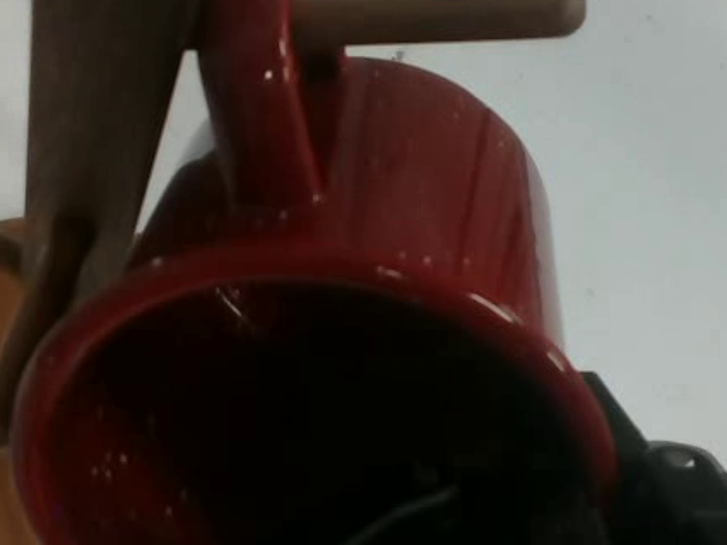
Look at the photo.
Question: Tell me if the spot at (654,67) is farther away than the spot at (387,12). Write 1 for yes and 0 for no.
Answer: 1

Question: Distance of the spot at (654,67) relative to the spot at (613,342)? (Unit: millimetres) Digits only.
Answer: 172

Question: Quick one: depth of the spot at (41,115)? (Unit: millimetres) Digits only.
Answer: 184

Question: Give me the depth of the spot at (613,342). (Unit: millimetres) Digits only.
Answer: 492

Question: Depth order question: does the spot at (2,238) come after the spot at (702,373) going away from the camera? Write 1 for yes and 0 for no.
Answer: 0

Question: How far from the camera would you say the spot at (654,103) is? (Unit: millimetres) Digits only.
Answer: 560

